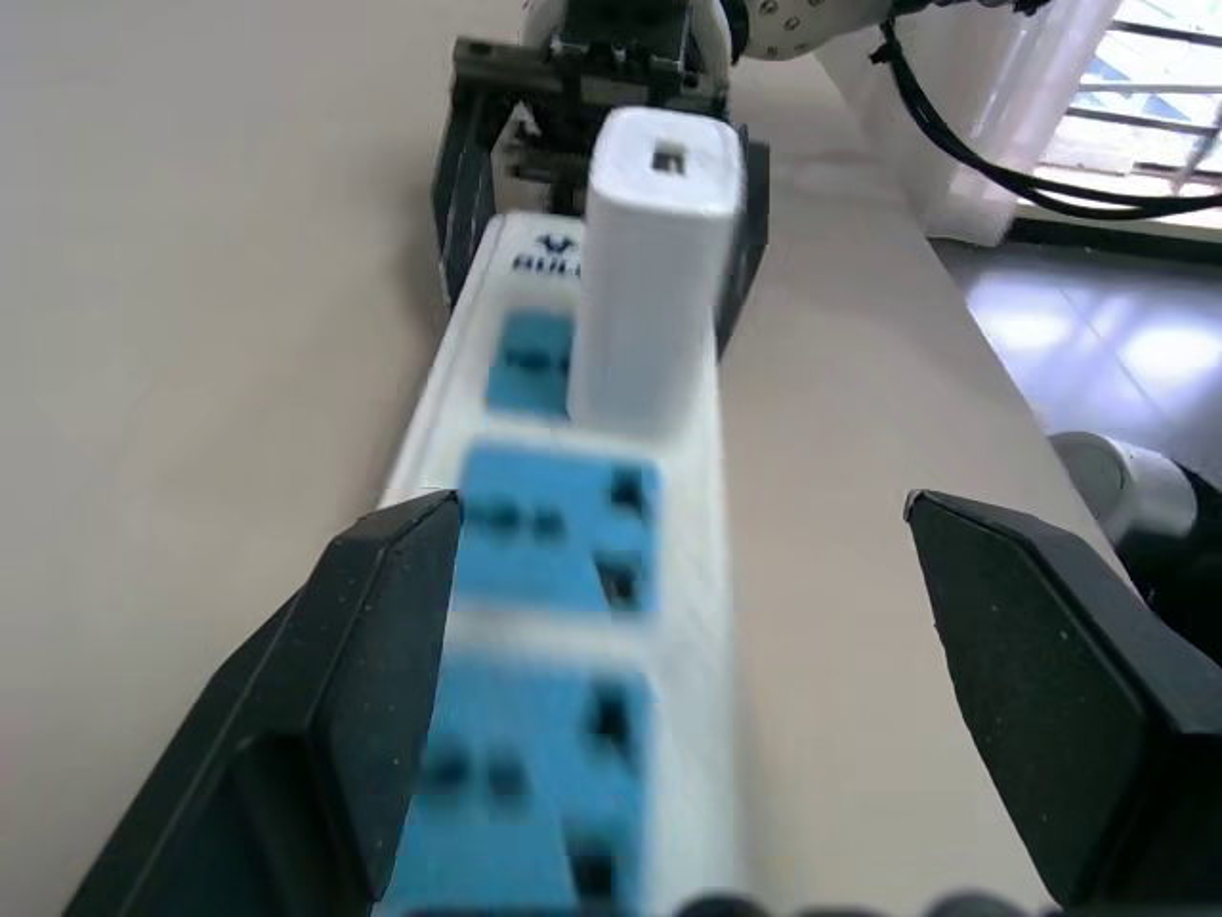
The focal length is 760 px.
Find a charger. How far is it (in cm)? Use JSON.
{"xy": [659, 268], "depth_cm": 11.2}
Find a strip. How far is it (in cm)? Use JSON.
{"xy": [575, 554], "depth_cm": 12.0}
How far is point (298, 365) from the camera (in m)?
0.169
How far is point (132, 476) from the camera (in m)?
0.143
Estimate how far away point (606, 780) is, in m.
0.098
